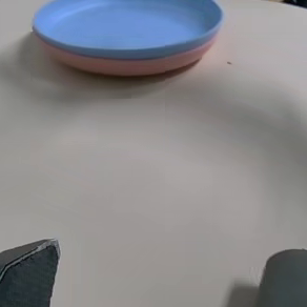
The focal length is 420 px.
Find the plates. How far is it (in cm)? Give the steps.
Position in the image: (128, 30)
Edge pixels: (34, 21), (221, 21)
Span in the image = 221 - 34 = 187 px
Physical span ≈ 19.8 cm
Distance = focal length × physical span / span in the image = 420 × 19.8 / 187 = 44.5 cm
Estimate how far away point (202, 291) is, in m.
0.221
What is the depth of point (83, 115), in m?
0.350
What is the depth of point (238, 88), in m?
0.379
